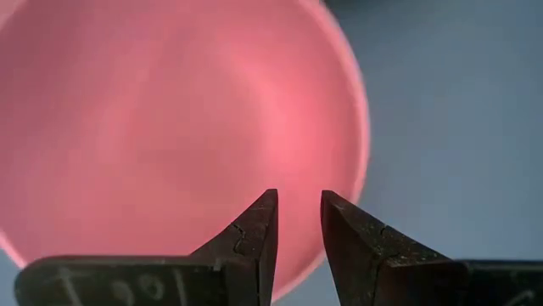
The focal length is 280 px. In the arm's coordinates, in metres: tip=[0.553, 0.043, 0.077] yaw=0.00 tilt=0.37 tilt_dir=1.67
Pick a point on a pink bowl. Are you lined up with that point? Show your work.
Pink bowl: pixel (170, 127)
Spot straight below the gripper: (294, 187)
Gap right in the image ≈ -0.077 m
Gap up in the image ≈ 0.036 m
Image right, in the arm's axes = (cos(yaw), sin(yaw)) = (cos(0.00), sin(0.00)) = (1.000, 0.000)
Image up, in the arm's axes = (-sin(yaw), cos(yaw)) = (0.000, 1.000)
Move = gap right * image right + gap up * image up = -0.077 * (1.000, 0.000) + 0.036 * (0.000, 1.000) = (-0.077, 0.036) m
Goal = tip + move = (0.553, 0.043) + (-0.077, 0.036) = (0.476, 0.079) m
Distance to move = sqrt((-0.077)^2 + 0.036^2) = 0.085 m
Lined up (within 0.02 m)? 0.085 >= 0.02, so no
